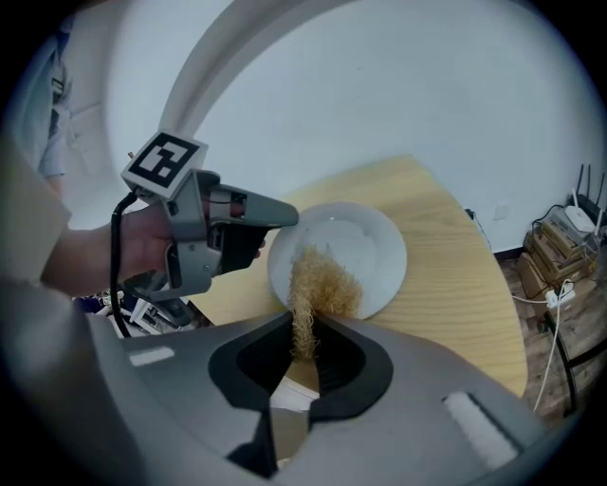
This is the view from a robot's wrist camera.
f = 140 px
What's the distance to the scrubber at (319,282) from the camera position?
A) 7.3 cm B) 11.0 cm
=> B) 11.0 cm
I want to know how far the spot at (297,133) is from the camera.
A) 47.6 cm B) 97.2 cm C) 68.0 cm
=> A) 47.6 cm
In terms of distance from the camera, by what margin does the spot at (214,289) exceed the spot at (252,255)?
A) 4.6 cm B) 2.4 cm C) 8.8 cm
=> C) 8.8 cm
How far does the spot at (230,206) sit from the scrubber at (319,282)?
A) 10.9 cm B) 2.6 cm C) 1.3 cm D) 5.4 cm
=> A) 10.9 cm
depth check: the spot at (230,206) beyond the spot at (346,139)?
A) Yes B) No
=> B) No
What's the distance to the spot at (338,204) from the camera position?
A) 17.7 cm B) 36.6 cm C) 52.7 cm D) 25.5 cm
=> A) 17.7 cm
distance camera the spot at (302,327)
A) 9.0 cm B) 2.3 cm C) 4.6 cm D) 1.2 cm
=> A) 9.0 cm
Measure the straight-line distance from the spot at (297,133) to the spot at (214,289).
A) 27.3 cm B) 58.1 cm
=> B) 58.1 cm
